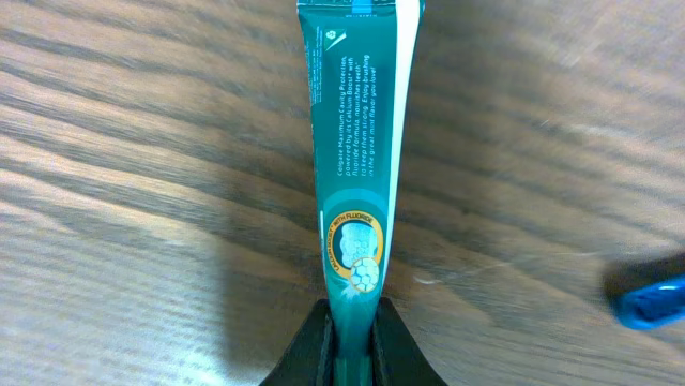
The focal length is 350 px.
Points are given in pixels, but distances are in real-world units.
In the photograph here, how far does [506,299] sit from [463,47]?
0.08 m

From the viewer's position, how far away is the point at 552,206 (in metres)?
0.12

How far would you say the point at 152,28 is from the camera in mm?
110

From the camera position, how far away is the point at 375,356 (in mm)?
76

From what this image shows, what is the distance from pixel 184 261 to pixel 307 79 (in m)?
0.07

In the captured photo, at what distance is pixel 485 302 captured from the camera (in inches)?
4.49

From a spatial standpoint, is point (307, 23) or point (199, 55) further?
point (199, 55)

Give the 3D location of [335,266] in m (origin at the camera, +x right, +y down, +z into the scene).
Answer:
(-0.002, 0.015, 0.075)

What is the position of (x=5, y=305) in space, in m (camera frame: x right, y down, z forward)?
(-0.106, 0.035, 0.108)

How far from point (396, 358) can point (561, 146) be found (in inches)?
3.62

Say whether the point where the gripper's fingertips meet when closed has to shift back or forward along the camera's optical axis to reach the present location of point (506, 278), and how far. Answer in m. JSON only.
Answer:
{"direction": "forward", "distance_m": 0.019}

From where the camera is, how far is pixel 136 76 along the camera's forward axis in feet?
0.36

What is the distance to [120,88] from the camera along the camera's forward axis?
11.0 cm

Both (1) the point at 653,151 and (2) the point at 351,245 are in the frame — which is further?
(1) the point at 653,151

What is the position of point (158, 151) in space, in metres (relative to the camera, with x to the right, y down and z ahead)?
(-0.059, -0.014, 0.110)

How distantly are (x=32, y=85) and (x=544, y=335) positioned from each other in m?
0.18

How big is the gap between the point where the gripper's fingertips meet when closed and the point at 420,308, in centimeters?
3.1

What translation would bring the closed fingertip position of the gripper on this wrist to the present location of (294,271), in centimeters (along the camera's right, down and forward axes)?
(-1.5, -0.9, 1.6)

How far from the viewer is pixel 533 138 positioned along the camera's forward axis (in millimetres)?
115

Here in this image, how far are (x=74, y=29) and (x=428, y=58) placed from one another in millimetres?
114

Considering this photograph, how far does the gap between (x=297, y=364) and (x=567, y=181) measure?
0.340 feet

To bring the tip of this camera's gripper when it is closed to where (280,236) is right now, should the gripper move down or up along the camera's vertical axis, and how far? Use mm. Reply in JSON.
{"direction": "up", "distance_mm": 20}

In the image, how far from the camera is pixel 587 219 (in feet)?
0.38

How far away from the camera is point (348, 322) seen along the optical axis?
0.08 meters

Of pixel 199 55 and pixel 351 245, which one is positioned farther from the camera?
pixel 199 55
